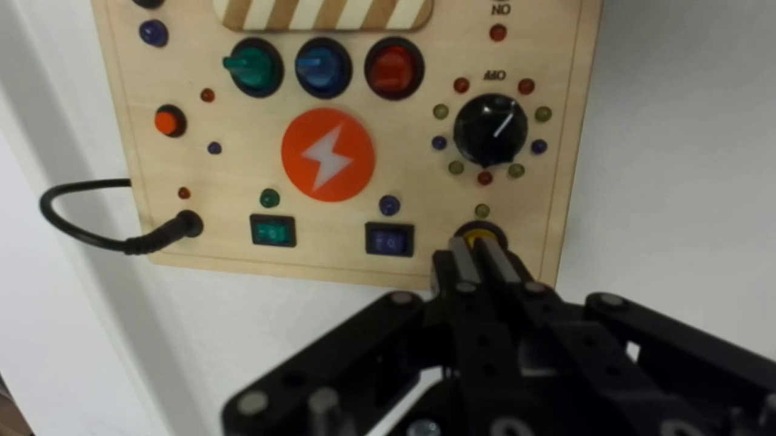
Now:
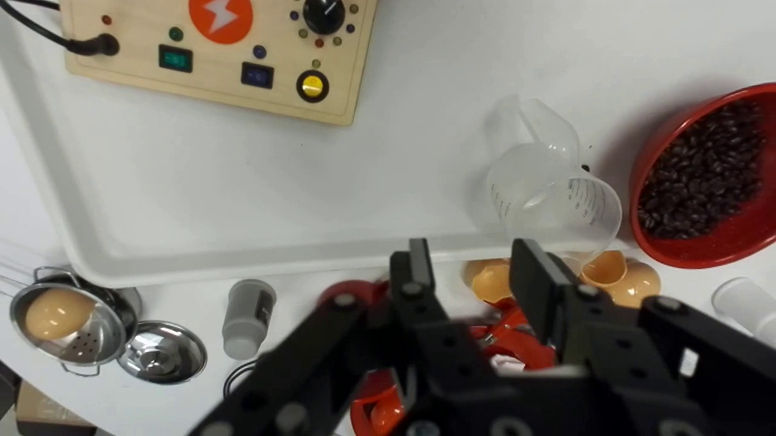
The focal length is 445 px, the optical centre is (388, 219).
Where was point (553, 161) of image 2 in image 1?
out of view
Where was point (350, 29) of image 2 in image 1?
[539, 148]
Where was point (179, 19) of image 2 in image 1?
[272, 178]
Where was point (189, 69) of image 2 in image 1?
[292, 242]
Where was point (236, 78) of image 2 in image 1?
[357, 247]
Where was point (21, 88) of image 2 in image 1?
[113, 280]
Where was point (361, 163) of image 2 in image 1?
hidden
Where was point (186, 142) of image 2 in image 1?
[303, 323]
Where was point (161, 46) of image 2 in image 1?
[253, 216]
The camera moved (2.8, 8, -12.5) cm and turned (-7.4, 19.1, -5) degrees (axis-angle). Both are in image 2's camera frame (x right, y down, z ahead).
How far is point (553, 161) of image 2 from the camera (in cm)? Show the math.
In image 1: out of view, so can't triangulate
Estimated depth ≈ 30.3 cm
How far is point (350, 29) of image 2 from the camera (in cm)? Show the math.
In image 1: (539, 148)
Lens distortion: small
With the camera's turn undone = (539, 148) rotated by (7.4, -19.1, 5) degrees = (395, 100)
Disparity in y = 100 - 29 = 71 px
Pixels from centre = 100 - 219 = -119 px
Depth = (focal length × move down - pixels from centre × move ahead) / disparity = (445 × 8 - (-119) × (-12.5)) / 71 = (3560 - 1487.5) / 71 = 2072.5 / 71 = 29.2 cm
